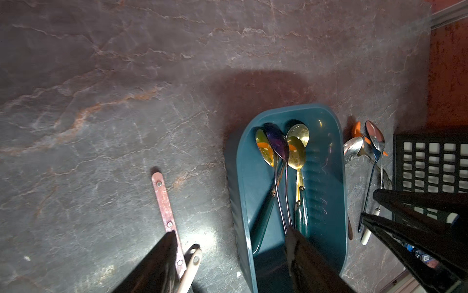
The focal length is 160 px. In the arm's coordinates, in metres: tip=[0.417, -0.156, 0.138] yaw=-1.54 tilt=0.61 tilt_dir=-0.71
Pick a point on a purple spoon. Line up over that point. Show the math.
Purple spoon: pixel (277, 143)
Going straight down, the gripper lands at: (190, 185)
Gap right in the picture ≈ 0.121 m
Gap up in the picture ≈ 0.047 m
Picture right, in the arm's axes = (cos(yaw), sin(yaw)) = (cos(-1.54), sin(-1.54)) = (0.031, -1.000)
Picture up, in the arm's axes = (-sin(yaw), cos(yaw)) = (1.000, 0.031)
Move = gap right * picture right + gap up * picture up = 0.121 * (0.031, -1.000) + 0.047 * (1.000, 0.031) = (0.051, -0.120) m
Goal = tip + move = (0.417, -0.156) + (0.051, -0.120) = (0.468, -0.276) m
Distance to move = sqrt(0.051^2 + (-0.120)^2) = 0.130 m
Already lined up (within 0.02 m)? 0.130 >= 0.02, so no
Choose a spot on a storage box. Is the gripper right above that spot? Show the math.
Storage box: pixel (324, 141)
Going straight down, the gripper lands at: (190, 185)
Gap right in the picture ≈ 0.193 m
Gap up in the picture ≈ 0.049 m
Picture right, in the arm's axes = (cos(yaw), sin(yaw)) = (cos(-1.54), sin(-1.54)) = (0.031, -1.000)
Picture up, in the arm's axes = (-sin(yaw), cos(yaw)) = (1.000, 0.031)
Move = gap right * picture right + gap up * picture up = 0.193 * (0.031, -1.000) + 0.049 * (1.000, 0.031) = (0.055, -0.191) m
Goal = tip + move = (0.417, -0.156) + (0.055, -0.191) = (0.472, -0.347) m
Distance to move = sqrt(0.055^2 + (-0.191)^2) = 0.199 m
Lined up (within 0.02 m)? 0.199 >= 0.02, so no
